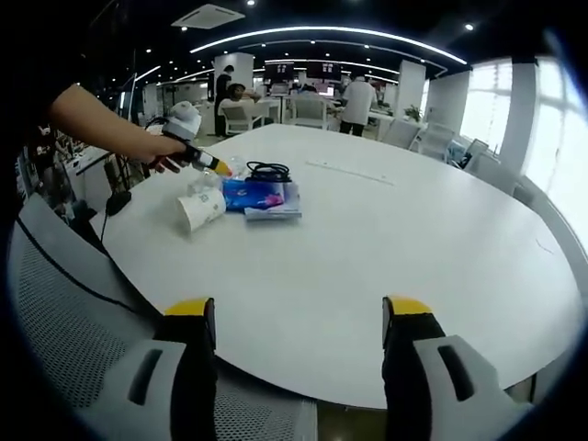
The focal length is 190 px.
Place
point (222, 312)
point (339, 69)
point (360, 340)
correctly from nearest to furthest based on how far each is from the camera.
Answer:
1. point (360, 340)
2. point (222, 312)
3. point (339, 69)

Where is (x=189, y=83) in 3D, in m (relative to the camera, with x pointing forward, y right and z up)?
(4.265, -3.328, 4.121)

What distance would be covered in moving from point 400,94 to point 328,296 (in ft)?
19.43

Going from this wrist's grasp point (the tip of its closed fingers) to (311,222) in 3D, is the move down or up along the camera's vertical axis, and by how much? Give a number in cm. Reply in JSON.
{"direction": "up", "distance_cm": 4.3}

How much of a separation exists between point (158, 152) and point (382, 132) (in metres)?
3.15

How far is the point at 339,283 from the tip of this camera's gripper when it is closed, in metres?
0.14

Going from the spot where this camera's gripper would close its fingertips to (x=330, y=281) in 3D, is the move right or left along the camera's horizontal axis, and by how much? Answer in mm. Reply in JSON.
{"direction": "right", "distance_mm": 35}

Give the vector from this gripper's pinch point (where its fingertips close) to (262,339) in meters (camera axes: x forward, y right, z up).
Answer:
(0.059, -0.051, -0.085)

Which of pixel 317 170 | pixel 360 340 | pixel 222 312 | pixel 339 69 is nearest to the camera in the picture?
pixel 360 340

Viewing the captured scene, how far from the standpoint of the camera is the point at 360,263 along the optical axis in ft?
0.95

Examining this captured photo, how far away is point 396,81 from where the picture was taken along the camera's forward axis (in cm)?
431.6

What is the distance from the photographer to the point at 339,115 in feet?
8.26

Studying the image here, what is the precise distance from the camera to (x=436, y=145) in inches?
74.05

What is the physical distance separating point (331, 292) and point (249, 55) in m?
6.81

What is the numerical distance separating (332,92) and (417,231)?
125.70 inches

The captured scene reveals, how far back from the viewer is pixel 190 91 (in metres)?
4.39

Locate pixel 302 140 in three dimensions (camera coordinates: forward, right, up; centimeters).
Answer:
(86.4, 2.6, 35.8)

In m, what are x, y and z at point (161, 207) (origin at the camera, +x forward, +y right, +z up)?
(0.380, -0.324, 0.021)

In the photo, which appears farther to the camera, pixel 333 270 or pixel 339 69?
pixel 339 69

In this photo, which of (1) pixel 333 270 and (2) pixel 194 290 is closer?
(2) pixel 194 290

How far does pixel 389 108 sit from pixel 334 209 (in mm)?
5906

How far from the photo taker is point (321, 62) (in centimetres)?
247.1

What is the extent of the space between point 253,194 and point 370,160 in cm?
52.2

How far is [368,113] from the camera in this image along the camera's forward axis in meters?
2.41

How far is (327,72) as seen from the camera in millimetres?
2539

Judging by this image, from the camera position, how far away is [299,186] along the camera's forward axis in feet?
1.58

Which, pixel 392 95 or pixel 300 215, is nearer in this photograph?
pixel 300 215
